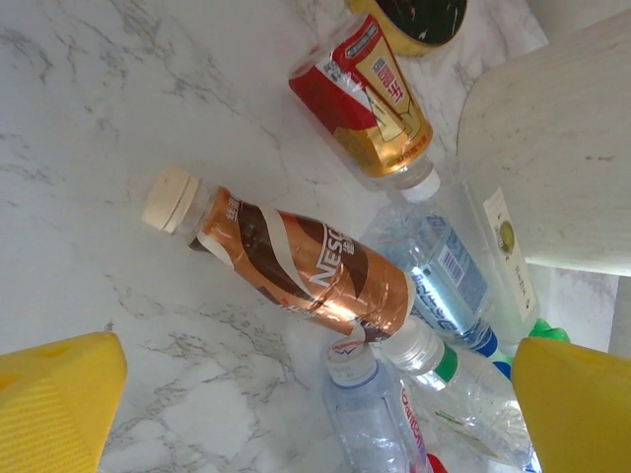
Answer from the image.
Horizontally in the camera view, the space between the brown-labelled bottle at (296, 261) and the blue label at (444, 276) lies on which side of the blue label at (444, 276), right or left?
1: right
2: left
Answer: 2
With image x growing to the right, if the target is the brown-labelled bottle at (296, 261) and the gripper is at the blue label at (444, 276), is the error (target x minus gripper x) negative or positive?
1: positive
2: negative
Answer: 2
